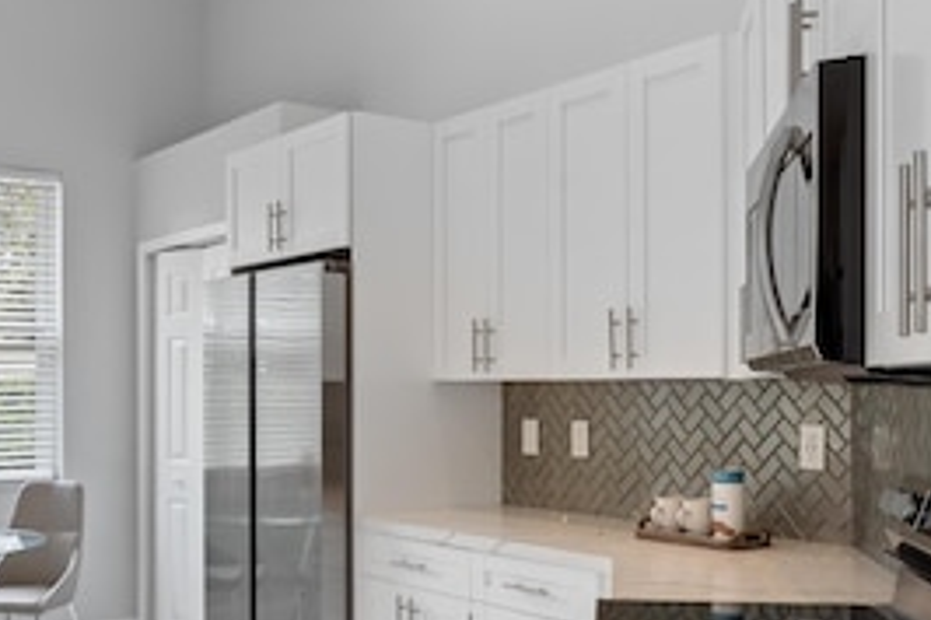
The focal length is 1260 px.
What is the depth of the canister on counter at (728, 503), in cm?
327.9
